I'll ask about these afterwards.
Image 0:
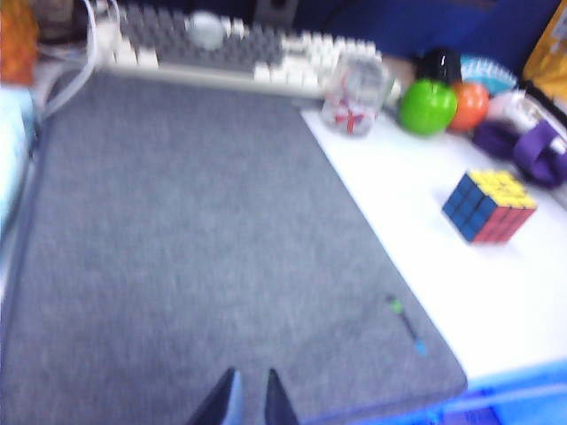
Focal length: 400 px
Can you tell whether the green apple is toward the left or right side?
right
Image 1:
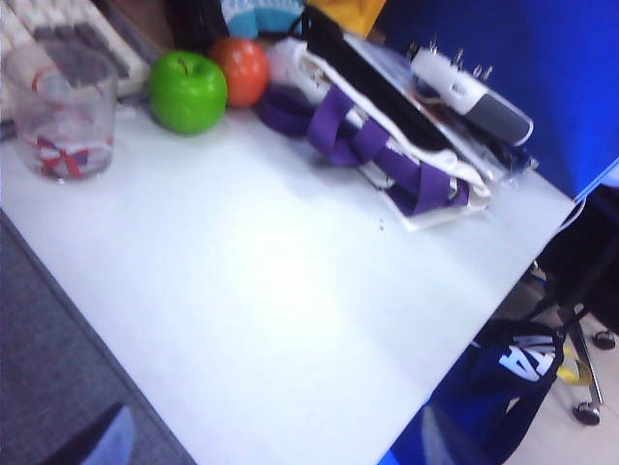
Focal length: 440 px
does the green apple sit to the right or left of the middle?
left
